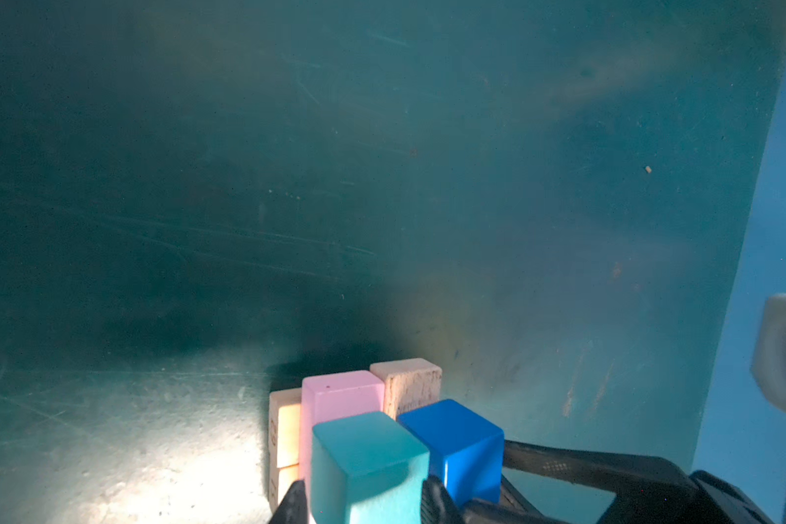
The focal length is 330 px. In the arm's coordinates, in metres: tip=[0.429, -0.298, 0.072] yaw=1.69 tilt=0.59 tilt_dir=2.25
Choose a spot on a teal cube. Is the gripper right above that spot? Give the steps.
Teal cube: at (368, 456)
Where the gripper would land: (355, 482)
Gap right in the picture ≈ 0.007 m
Gap up in the picture ≈ 0.003 m
Picture right, in the arm's axes = (cos(yaw), sin(yaw)) = (cos(1.69), sin(1.69)) = (-0.119, 0.993)
Picture up, in the arm's axes = (-sin(yaw), cos(yaw)) = (-0.993, -0.119)
Move = gap right · picture right + gap up · picture up = 0.007 · (-0.119, 0.993) + 0.003 · (-0.993, -0.119) = (-0.004, 0.007) m
Goal = tip + move = (0.429, -0.298) + (-0.004, 0.007) = (0.425, -0.291) m
Distance to move = √((-0.004)² + 0.007²) = 0.008 m
Lined up (within 0.02 m)? 0.008 < 0.02, so yes
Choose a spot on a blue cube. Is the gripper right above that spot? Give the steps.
Blue cube: at (464, 440)
Where the gripper would land: (355, 482)
Gap right in the picture ≈ 0.046 m
Gap up in the picture ≈ -0.002 m
Picture right, in the arm's axes = (cos(yaw), sin(yaw)) = (cos(1.69), sin(1.69)) = (-0.119, 0.993)
Picture up, in the arm's axes = (-sin(yaw), cos(yaw)) = (-0.993, -0.119)
Move = gap right · picture right + gap up · picture up = 0.046 · (-0.119, 0.993) + (-0.002) · (-0.993, -0.119) = (-0.003, 0.046) m
Goal = tip + move = (0.429, -0.298) + (-0.003, 0.046) = (0.426, -0.252) m
Distance to move = √((-0.003)² + 0.046²) = 0.046 m
Lined up (within 0.02 m)? 0.046 ≥ 0.02, so no
